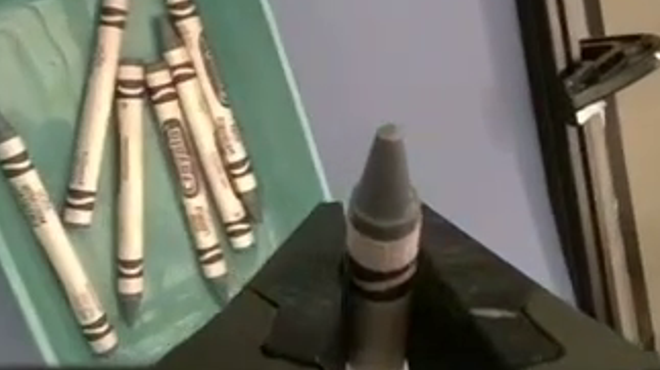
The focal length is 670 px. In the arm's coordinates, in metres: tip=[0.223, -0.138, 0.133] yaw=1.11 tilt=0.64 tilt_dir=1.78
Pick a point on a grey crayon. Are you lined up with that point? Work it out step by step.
Grey crayon: at (376, 276)
Going straight down, the gripper lands at: (137, 183)
Offset right in the image: about -0.014 m, after correcting for the viewing angle (in raw pixels, the point is right of the landing spot)
Offset up in the image: about -0.003 m
Image right, in the arm's axes = (cos(yaw), sin(yaw)) = (cos(1.11), sin(1.11)) = (0.445, 0.896)
Image up, in the arm's axes = (-sin(yaw), cos(yaw)) = (-0.896, 0.445)
Move = offset right * image right + offset up * image up = -0.014 * (0.445, 0.896) + (-0.003) * (-0.896, 0.445) = (-0.004, -0.014) m
Target = tip + move = (0.223, -0.138) + (-0.004, -0.014) = (0.219, -0.152) m
Length of the move = sqrt((-0.004)^2 + (-0.014)^2) = 0.015 m
Lined up (within 0.02 m)? 0.015 < 0.02, so yes
